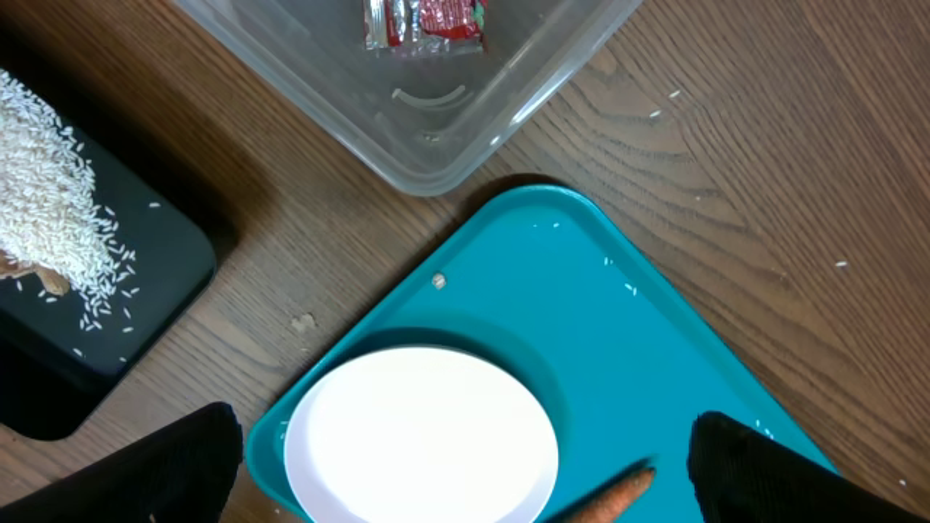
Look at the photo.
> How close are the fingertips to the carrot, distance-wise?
30.6 cm
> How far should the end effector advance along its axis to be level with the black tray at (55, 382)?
17.2 cm
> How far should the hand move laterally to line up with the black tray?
27.2 cm left
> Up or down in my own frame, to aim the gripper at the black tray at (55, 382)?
down
